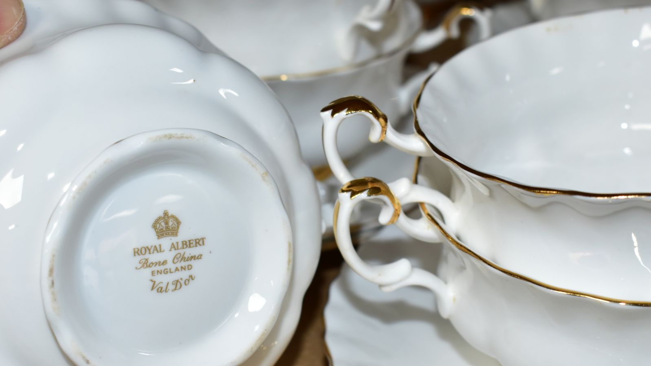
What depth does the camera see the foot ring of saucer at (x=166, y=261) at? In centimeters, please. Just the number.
23.1
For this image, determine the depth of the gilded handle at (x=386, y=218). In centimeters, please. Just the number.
24.4
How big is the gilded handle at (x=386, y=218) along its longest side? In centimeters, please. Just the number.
3.8
